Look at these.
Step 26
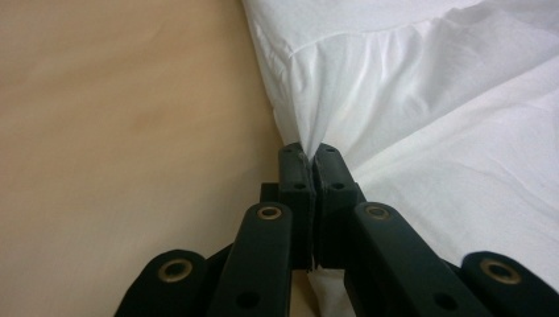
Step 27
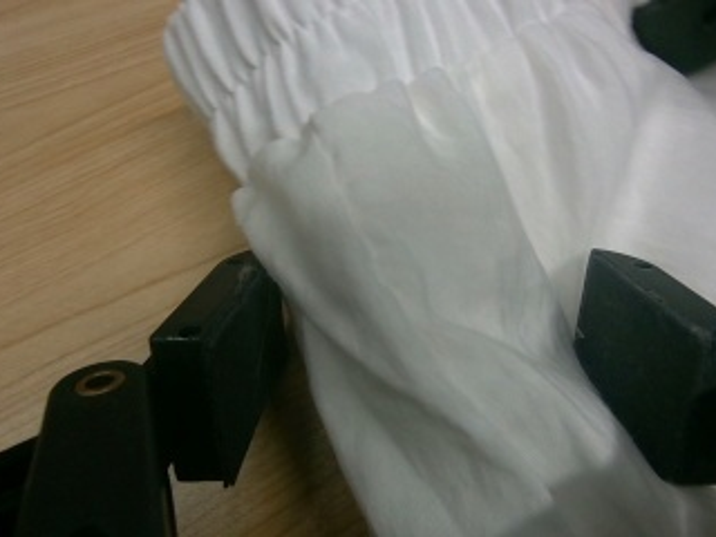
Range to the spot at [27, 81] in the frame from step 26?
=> 5.5 inches
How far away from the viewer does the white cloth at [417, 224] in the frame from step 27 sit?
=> 4.2 inches
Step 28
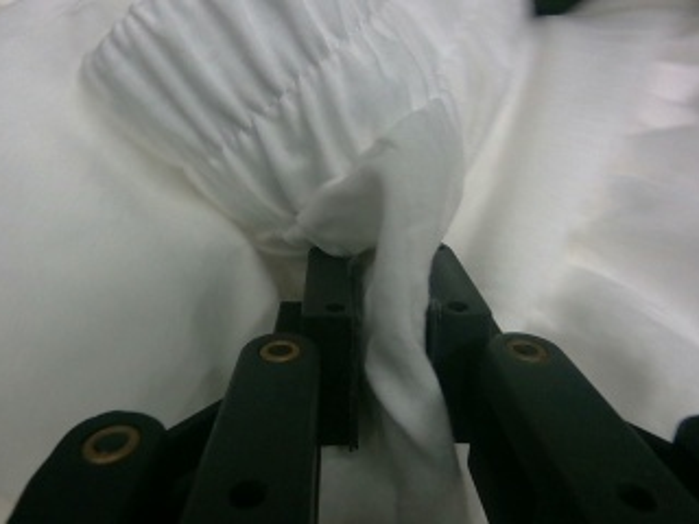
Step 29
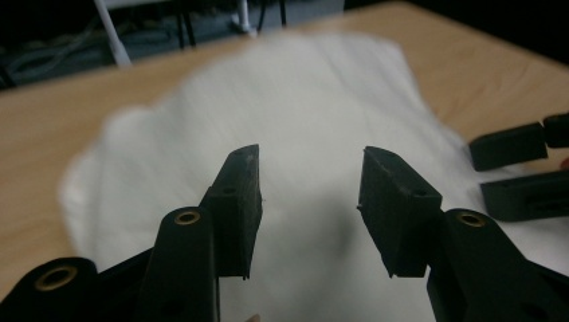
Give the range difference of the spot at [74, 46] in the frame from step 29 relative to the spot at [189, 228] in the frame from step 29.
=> 63.7 inches
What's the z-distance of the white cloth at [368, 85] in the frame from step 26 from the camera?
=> 5.9 inches
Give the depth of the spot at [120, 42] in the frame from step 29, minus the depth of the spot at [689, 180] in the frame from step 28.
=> 57.3 inches
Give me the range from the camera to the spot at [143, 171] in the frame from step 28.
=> 5.2 inches
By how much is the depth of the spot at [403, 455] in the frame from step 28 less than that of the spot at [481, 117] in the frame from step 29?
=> 8.4 inches
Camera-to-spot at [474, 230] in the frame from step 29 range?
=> 2.7 inches
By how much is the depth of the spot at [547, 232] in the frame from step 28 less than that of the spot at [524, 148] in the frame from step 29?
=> 2.4 inches
